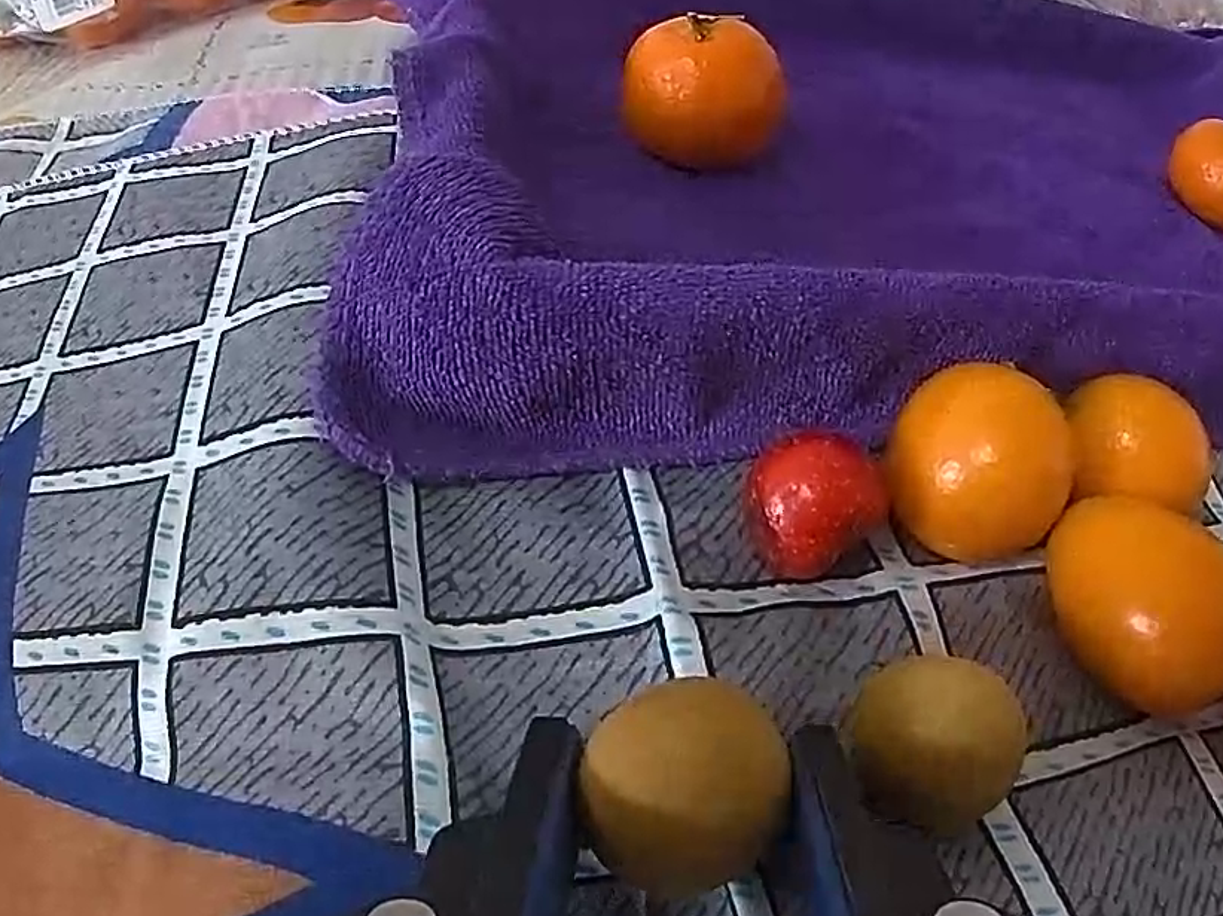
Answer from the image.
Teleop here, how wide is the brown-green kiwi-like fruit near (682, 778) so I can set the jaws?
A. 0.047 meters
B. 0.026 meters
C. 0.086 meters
B

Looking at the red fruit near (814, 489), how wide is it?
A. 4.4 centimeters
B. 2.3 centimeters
B

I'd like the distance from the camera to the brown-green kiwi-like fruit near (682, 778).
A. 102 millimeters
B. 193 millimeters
A

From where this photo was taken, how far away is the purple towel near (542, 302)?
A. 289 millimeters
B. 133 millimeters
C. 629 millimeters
B

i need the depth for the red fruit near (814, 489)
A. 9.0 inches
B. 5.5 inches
B

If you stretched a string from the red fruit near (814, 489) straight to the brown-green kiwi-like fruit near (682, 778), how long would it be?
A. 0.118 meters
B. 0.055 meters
B

